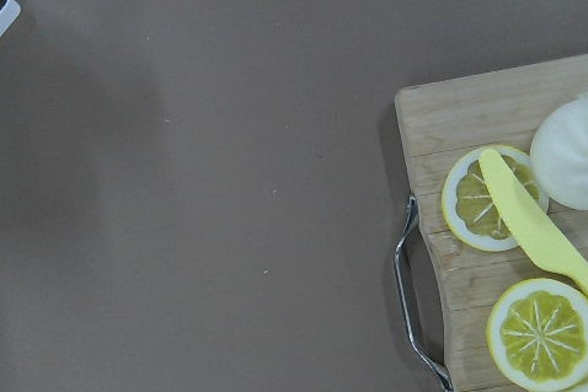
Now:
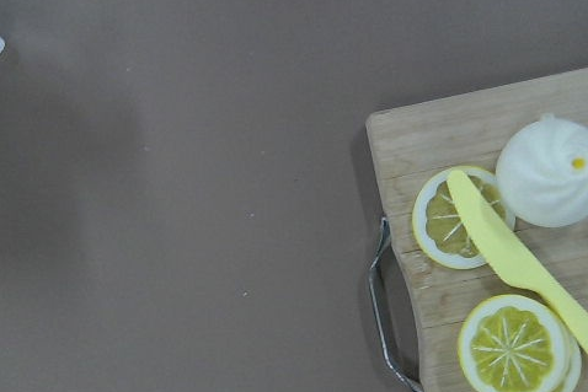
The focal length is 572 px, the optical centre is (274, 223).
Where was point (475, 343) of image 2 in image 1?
[505, 327]
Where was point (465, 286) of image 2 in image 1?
[495, 269]
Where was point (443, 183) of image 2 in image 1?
[475, 162]
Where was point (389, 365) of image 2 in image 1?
[413, 347]
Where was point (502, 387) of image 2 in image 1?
[532, 373]
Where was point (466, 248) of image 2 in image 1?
[497, 230]
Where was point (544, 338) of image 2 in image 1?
[577, 324]
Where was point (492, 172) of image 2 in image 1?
[526, 152]
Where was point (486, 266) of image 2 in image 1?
[518, 248]
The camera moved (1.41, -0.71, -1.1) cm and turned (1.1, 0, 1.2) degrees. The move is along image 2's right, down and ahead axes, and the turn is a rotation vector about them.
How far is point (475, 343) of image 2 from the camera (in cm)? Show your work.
In image 1: (505, 327)
Lens distortion: small
Without the rotation = (505, 327) rotated by (-1.1, 0, -1.2) degrees = (508, 333)
Disparity in x = 508 - 475 = 33 px
Pixels from centre = 508 - 274 = 234 px
Depth = (focal length × move right - pixels from centre × move ahead) / disparity = (572 × 1.41 - 234 × (-1.1)) / 33 = (806.52 - (-257.4)) / 33 = 1063.92 / 33 = 32.2 cm
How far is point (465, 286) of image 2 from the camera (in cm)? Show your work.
In image 1: (495, 269)
Lens distortion: small
Without the rotation = (495, 269) rotated by (-1.1, 0, -1.2) degrees = (496, 275)
Disparity in x = 496 - 465 = 31 px
Pixels from centre = 496 - 274 = 222 px
Depth = (focal length × move right - pixels from centre × move ahead) / disparity = (572 × 1.41 - 222 × (-1.1)) / 31 = (806.52 - (-244.2)) / 31 = 1050.72 / 31 = 33.9 cm
